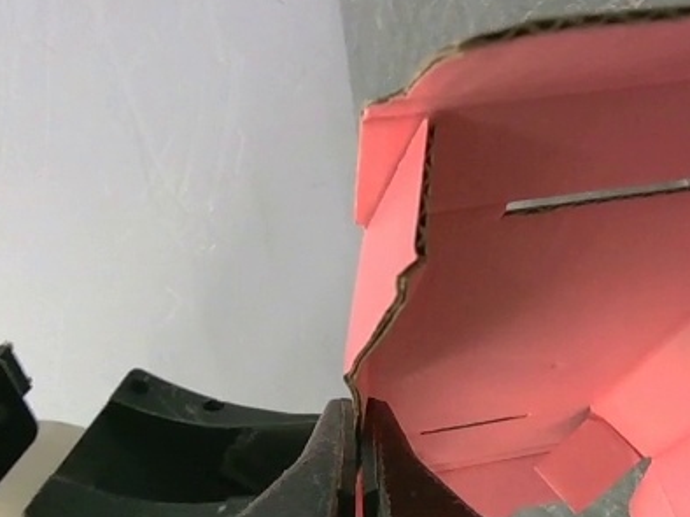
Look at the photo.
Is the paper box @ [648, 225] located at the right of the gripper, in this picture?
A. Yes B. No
A. Yes

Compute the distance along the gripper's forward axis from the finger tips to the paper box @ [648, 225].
1.0 centimetres

